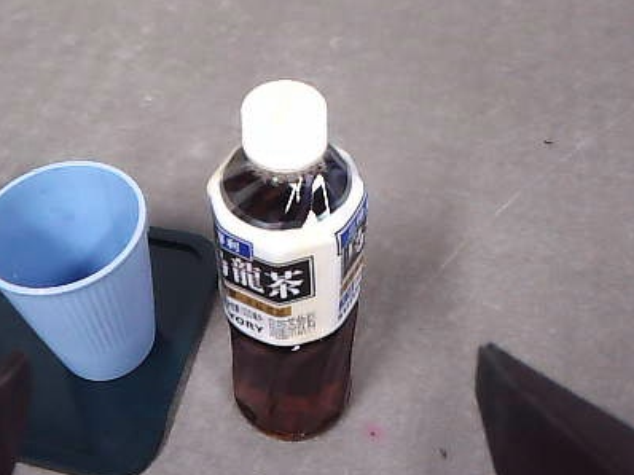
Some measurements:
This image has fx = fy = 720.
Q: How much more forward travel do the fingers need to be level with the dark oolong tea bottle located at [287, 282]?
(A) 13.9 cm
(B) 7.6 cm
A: A
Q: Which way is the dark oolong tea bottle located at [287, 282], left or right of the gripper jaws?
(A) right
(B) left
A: A
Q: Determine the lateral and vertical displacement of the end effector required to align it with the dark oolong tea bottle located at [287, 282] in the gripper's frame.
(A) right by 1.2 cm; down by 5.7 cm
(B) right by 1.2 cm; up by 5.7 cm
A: A
